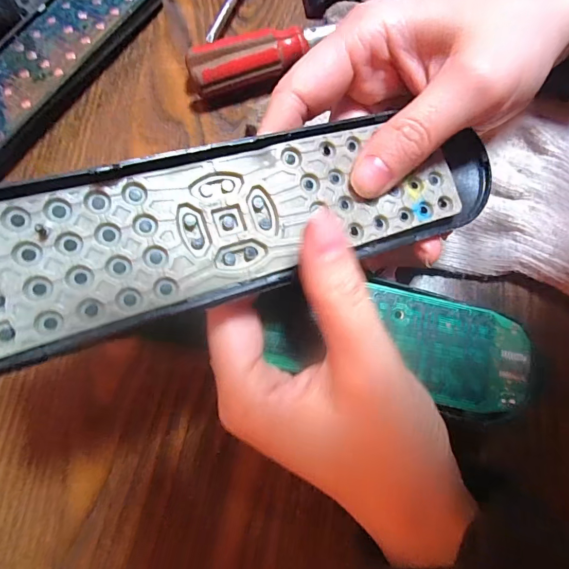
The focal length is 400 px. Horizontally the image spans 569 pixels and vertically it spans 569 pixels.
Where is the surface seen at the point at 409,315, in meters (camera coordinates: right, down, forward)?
(0.050, 0.012, 0.158)

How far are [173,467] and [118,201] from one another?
12.2 cm

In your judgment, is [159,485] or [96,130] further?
[96,130]

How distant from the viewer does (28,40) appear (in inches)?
8.81

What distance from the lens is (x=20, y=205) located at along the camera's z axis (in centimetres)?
11.5

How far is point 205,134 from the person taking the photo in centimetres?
22.6

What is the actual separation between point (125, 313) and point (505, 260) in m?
0.173

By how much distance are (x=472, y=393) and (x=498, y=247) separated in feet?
0.265

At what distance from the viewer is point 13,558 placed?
0.576ft

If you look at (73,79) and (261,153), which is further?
(73,79)

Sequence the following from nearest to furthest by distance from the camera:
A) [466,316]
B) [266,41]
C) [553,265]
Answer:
[466,316]
[553,265]
[266,41]

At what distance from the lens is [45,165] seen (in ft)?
0.722

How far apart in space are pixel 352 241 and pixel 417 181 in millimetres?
37

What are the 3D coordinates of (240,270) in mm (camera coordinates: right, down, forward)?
(-14, -4, 130)

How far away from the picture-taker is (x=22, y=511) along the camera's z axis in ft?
0.590

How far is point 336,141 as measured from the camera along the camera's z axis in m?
0.143

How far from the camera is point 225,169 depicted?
0.434ft

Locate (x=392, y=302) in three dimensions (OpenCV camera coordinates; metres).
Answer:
(0.043, 0.007, 0.159)

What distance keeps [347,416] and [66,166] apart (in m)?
0.197

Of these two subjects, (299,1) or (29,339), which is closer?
(29,339)

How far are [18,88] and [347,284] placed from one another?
0.213m

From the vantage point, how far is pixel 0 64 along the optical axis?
220 millimetres

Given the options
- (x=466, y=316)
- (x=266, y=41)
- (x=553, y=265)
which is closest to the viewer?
(x=466, y=316)
